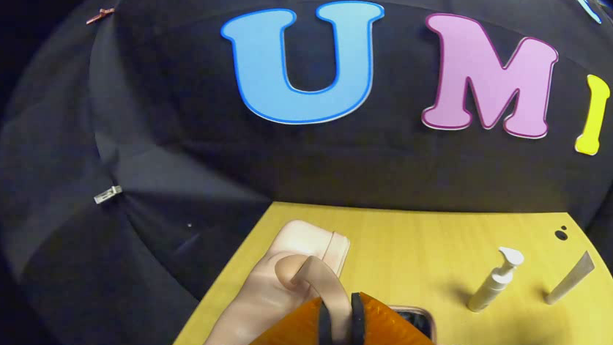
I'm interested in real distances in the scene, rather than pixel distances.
Please determine how far apart the spot at pixel column 446, row 206 and the spot at pixel column 403, row 297 are.
31.4 centimetres
Need depth of the spot at pixel column 322, row 195 from the camera.
64.6 centimetres
Depth check: is the spot at pixel column 362, row 101 in front of the spot at pixel column 446, row 206 from the camera's point of view? True or false?
true
How far is the spot at pixel column 453, row 81 from me, looking through this camera?
37.6 centimetres
